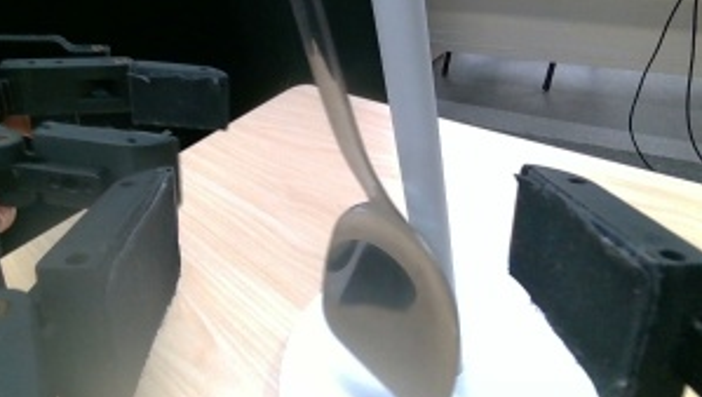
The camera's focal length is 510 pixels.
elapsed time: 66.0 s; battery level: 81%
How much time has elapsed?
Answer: 66.0 s
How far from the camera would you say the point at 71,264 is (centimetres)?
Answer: 6
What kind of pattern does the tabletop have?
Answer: Light wood grain
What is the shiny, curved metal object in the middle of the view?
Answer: A spoon
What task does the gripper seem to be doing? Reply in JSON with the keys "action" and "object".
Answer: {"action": "reaching to grasp", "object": "spoon"}
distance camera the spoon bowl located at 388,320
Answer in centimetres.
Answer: 24
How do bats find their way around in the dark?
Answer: Many bats use echolocation, making high-pitched sounds and listening for the echoes.
